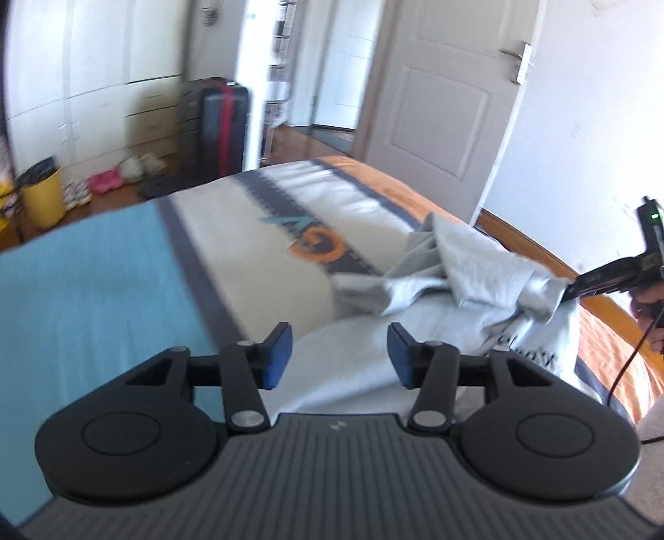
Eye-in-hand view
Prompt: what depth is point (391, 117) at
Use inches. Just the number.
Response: 65

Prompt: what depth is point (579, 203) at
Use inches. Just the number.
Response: 44

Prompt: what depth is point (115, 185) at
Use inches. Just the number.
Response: 48

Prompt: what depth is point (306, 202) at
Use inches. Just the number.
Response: 19

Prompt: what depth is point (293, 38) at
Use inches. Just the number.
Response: 82

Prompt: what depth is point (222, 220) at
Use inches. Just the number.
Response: 17

